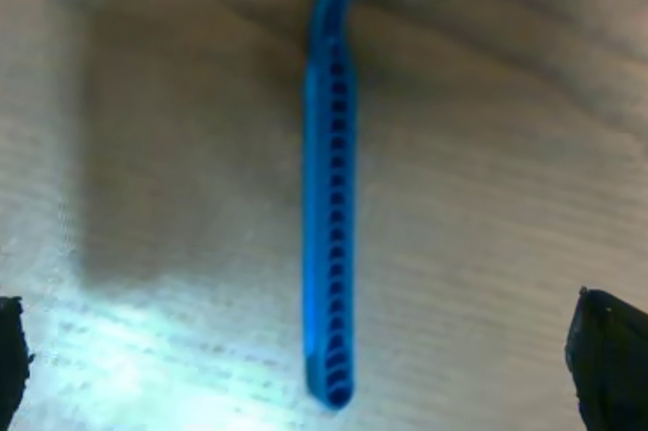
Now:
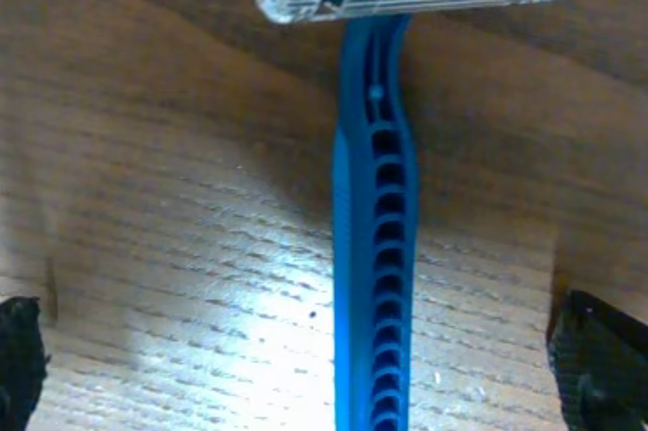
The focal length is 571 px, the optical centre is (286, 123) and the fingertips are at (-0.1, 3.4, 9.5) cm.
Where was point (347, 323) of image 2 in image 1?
[312, 203]
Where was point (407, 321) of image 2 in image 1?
[349, 208]
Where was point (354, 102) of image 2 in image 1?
[319, 43]
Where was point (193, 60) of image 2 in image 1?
[220, 25]
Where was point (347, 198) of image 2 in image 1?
[314, 103]
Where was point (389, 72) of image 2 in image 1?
[340, 27]
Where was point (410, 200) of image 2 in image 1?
[350, 105]
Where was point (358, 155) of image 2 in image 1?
[321, 75]
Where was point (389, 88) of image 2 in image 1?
[339, 38]
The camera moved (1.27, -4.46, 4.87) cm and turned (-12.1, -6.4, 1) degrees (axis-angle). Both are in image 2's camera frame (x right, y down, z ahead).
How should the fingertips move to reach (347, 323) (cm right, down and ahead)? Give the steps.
Same point in image 1: (312, 203)
Lens distortion: small
Without the rotation = (312, 203) rotated by (12.1, 6.4, -1) degrees = (377, 81)
Parallax in y = 81 - 323 = -242 px
Pixels from centre = 81 - 123 = -42 px
Depth = (focal length * move down - pixels from centre * move ahead) / parallax = (571 * (-4.46) - (-42) * 4.87) / (-242) = (-2546.66 - (-204.54)) / (-242) = -2342.12 / (-242) = 9.7 cm
Right of the camera = (x - centre x) * depth / focal length = (347 - 286) * 9.7 / 571 = 1.0 cm
Down from the camera = (y - centre y) * depth / focal length = (323 - 123) * 9.7 / 571 = 3.4 cm
Offset = (right, down, depth) - fingertips = (1.0, 3.4, 9.7) - (-0.1, 3.4, 9.5) = (1.1, 0.0, 0.2) cm
Between the fingers? yes
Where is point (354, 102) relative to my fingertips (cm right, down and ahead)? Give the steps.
Same point in image 1: (319, 43)
Lens distortion: small
Without the rotation = (319, 43) rotated by (12.1, 6.4, -1) degrees = (385, -89)
Parallax in y = -89 - 102 = -191 px
Pixels from centre = -89 - 123 = -212 px
Depth = (focal length * move down - pixels from centre * move ahead) / parallax = (571 * (-4.46) - (-212) * 4.87) / (-191) = (-2546.66 - (-1032.44)) / (-191) = -1514.22 / (-191) = 7.9 cm
Right of the camera = (x - centre x) * depth / focal length = (354 - 286) * 7.9 / 571 = 0.9 cm
Down from the camera = (y - centre y) * depth / focal length = (102 - 123) * 7.9 / 571 = -0.3 cm
Offset = (right, down, depth) - fingertips = (0.9, -0.3, 7.9) - (-0.1, 3.4, 9.5) = (1.0, -3.7, -1.6) cm
Between the fingers? no
